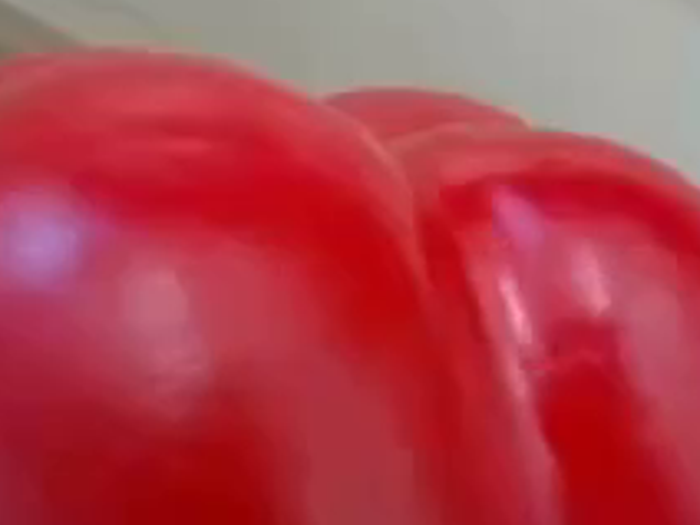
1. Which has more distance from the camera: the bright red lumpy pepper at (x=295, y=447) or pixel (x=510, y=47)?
pixel (x=510, y=47)
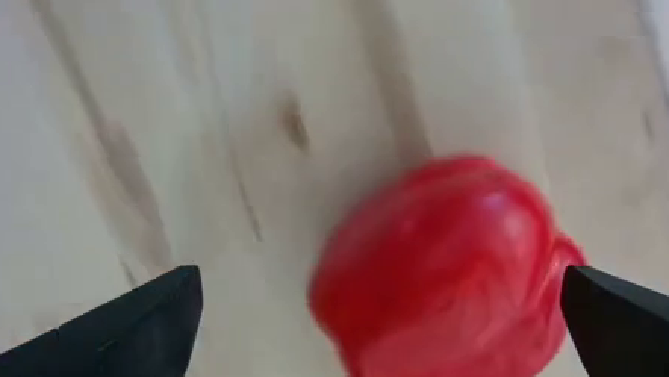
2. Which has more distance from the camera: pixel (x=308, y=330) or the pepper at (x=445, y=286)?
pixel (x=308, y=330)
